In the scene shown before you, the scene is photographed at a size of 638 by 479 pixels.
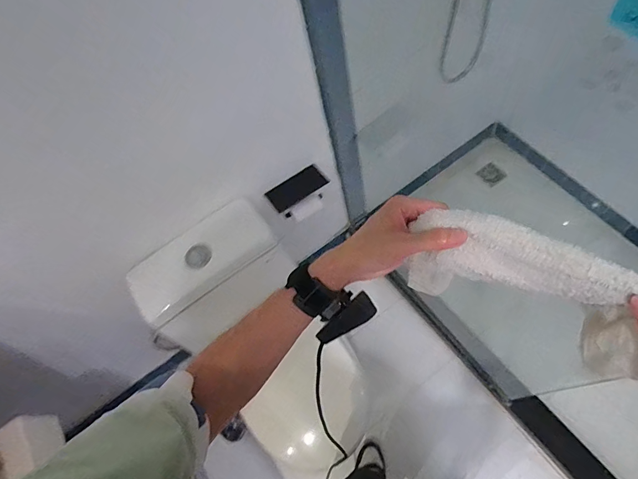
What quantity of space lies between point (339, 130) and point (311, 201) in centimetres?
21.0

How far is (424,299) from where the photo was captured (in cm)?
133.7

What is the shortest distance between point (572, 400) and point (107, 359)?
1376mm

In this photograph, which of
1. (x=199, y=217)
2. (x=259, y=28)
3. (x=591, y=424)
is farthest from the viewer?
(x=591, y=424)

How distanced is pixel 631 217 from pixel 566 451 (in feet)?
2.75

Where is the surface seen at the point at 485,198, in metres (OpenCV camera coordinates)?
(0.733, -0.179, 1.623)

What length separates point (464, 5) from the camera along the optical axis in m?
0.88

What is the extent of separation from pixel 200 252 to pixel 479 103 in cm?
123.3

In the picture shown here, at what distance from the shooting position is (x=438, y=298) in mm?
1322

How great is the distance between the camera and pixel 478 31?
0.99 m

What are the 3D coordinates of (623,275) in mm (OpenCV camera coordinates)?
(240, 28, 283)

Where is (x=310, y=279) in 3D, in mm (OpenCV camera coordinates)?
(-7, 40, 381)

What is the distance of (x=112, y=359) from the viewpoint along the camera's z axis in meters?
1.05

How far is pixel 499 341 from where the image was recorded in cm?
126.6

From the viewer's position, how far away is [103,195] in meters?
0.71

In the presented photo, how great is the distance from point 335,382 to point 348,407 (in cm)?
7.3

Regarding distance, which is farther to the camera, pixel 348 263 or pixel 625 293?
pixel 348 263

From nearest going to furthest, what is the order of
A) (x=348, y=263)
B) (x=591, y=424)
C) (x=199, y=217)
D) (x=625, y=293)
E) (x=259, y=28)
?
(x=625, y=293), (x=348, y=263), (x=259, y=28), (x=199, y=217), (x=591, y=424)

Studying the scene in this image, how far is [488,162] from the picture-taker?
158.4 cm

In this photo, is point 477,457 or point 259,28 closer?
point 259,28

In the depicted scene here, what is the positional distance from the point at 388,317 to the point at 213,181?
31.53 inches

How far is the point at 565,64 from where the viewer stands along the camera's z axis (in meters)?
1.32
